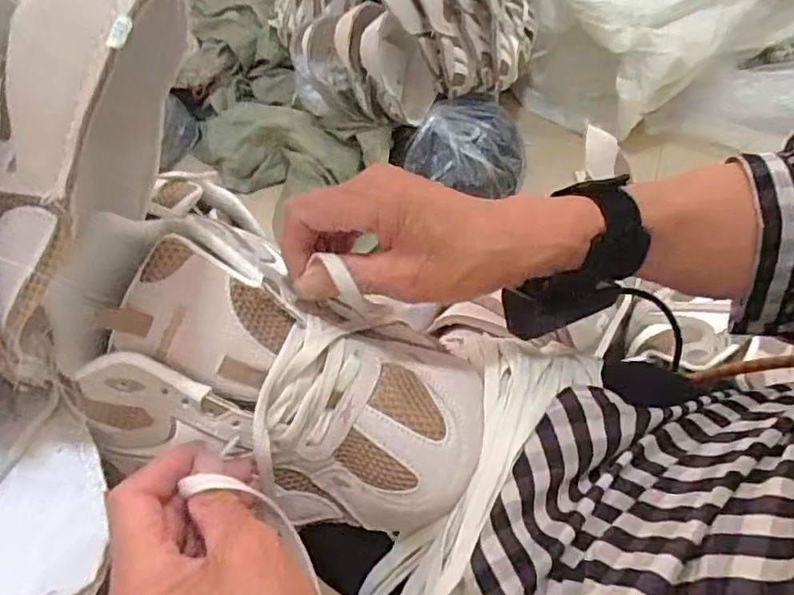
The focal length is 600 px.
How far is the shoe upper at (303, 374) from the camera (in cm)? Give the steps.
Edges: (49, 308), (481, 442)
Physical size: about 23.6 cm
Size in pixels = sqrt((481 - 49)^2 + (442 - 308)^2) = 452 px
Depth = focal length * physical size / size in pixels = 600 * 23.6 / 452 = 31.3 cm
